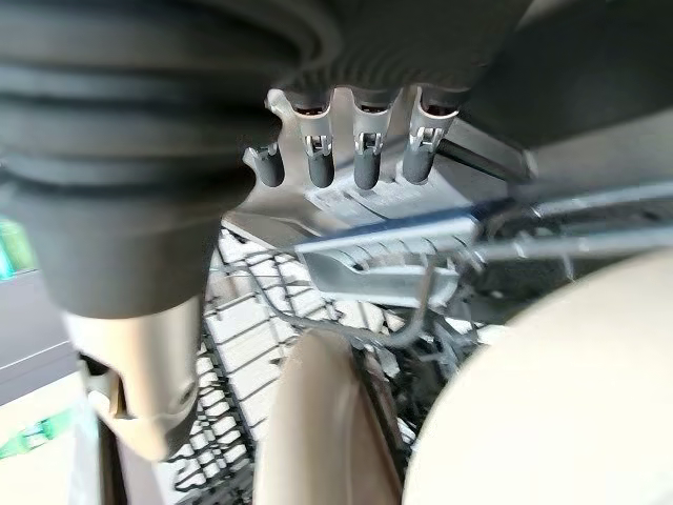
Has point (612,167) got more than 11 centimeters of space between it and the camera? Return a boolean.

true

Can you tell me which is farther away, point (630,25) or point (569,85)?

point (569,85)

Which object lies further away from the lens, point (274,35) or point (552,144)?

point (552,144)

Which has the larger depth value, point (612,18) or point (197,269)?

point (612,18)

